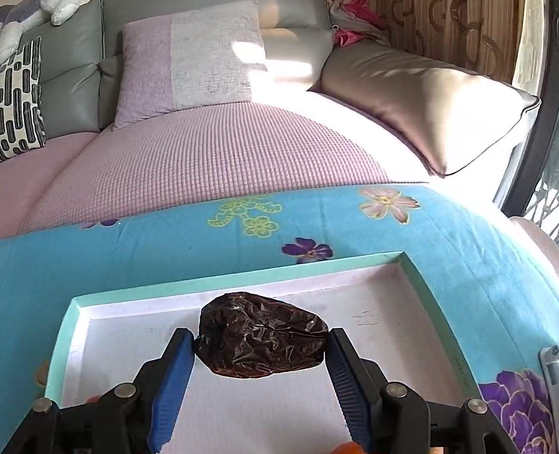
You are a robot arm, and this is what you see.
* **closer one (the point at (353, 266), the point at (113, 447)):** the point at (113, 447)
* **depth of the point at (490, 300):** 223 mm
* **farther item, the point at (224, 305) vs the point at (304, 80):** the point at (304, 80)
